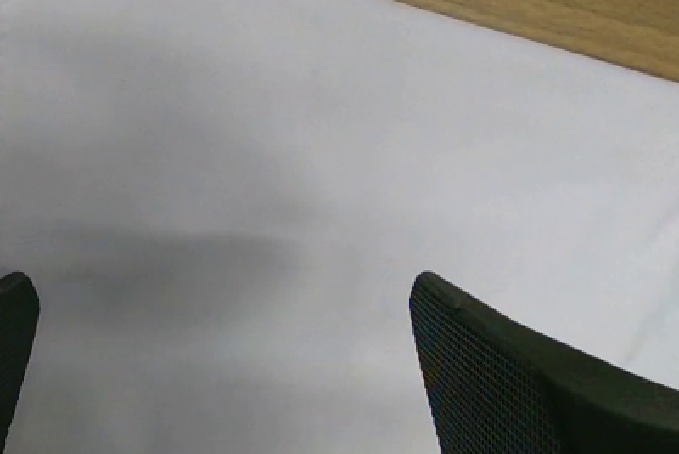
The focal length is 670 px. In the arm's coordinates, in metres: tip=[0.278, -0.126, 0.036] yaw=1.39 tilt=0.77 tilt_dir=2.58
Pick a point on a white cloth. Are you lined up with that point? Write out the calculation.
White cloth: pixel (221, 152)
Where the gripper would land, going straight down: (191, 266)
Offset right in the image: about 0.008 m
Offset up in the image: about 0.029 m
Image right, in the arm's axes = (cos(yaw), sin(yaw)) = (cos(1.39), sin(1.39)) = (0.180, 0.984)
Image up, in the arm's axes = (-sin(yaw), cos(yaw)) = (-0.984, 0.180)
Move = offset right * image right + offset up * image up = 0.008 * (0.180, 0.984) + 0.029 * (-0.984, 0.180) = (-0.027, 0.013) m
Target = tip + move = (0.278, -0.126) + (-0.027, 0.013) = (0.251, -0.113) m
Length of the move = sqrt((-0.027)^2 + 0.013^2) = 0.030 m
Lined up (within 0.02 m)? 0.030 >= 0.02, so no
